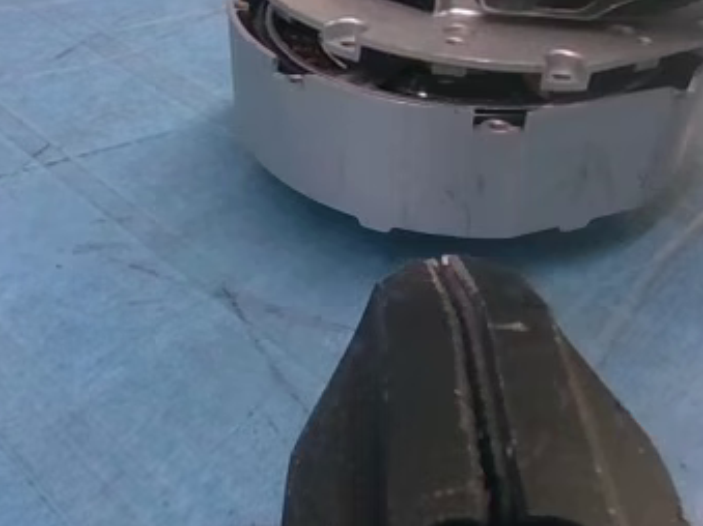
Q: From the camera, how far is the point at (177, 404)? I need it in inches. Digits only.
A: 4.8
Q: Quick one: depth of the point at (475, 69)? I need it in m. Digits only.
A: 0.126
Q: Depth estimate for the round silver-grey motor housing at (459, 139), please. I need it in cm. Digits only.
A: 12.8
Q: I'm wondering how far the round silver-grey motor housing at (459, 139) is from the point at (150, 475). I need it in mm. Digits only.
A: 68
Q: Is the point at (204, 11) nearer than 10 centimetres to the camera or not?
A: no
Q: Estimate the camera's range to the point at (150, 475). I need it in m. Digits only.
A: 0.111
